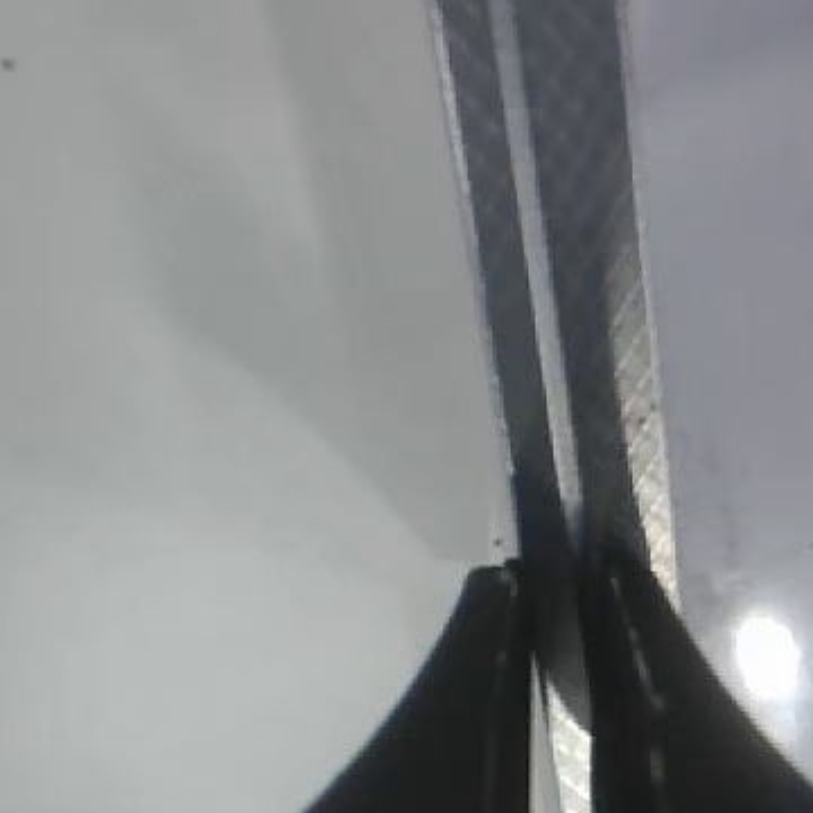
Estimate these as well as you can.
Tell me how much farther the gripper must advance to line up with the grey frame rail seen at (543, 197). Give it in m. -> About 0.027 metres
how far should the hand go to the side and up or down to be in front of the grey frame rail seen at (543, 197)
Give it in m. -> Left by 0.002 metres; up by 0.044 metres
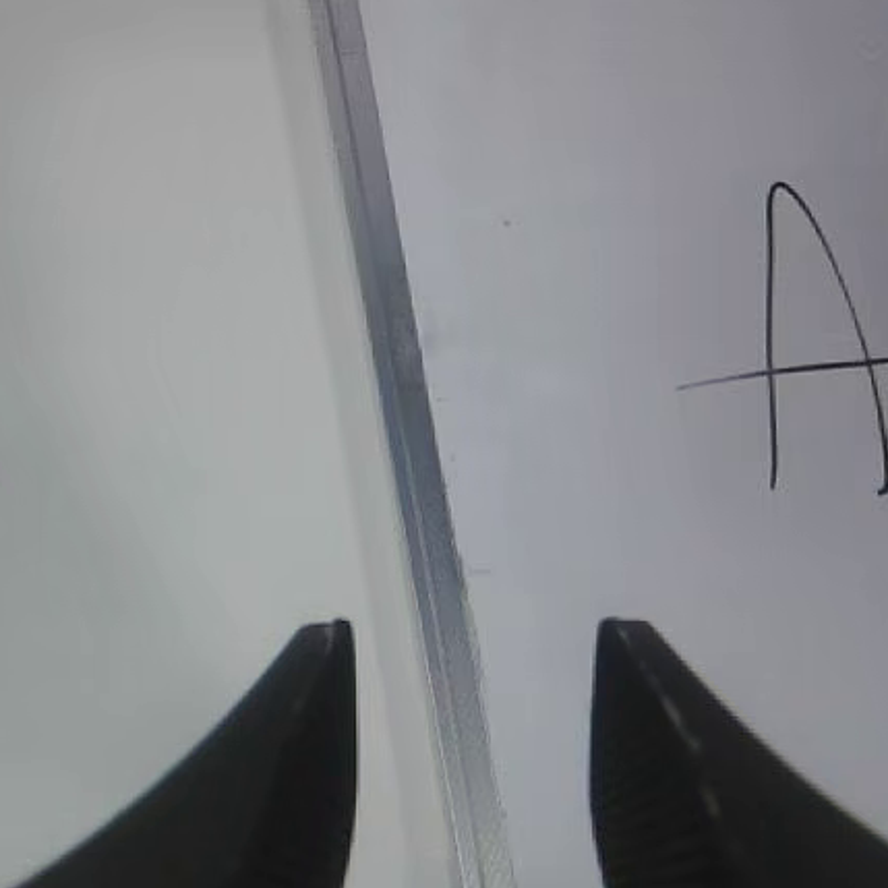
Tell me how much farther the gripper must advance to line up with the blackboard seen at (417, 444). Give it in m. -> About 0.254 metres
